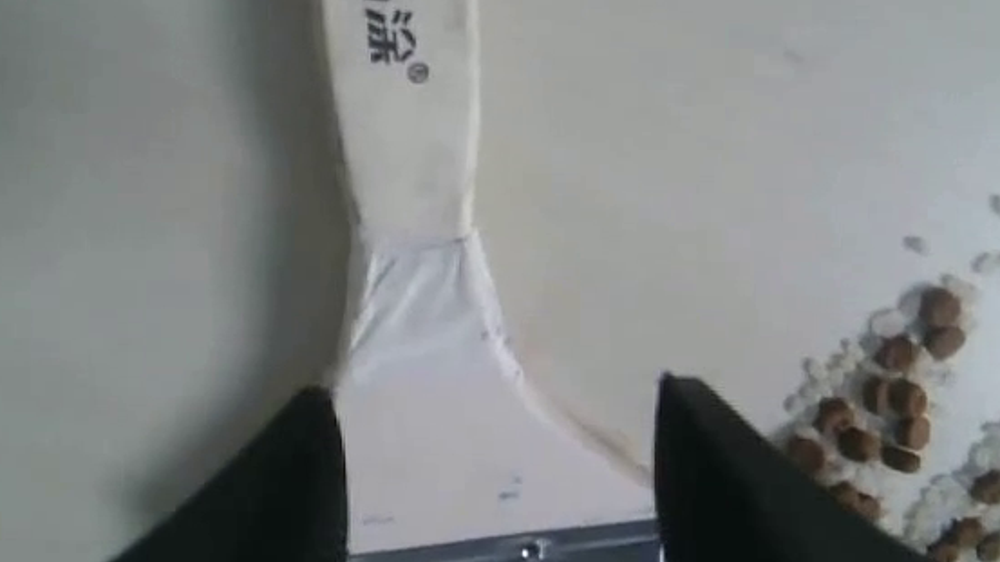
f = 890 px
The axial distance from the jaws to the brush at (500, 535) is 4.0 centimeters.
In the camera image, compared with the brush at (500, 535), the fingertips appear higher.
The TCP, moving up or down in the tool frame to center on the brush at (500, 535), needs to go 4.8 centimeters down.
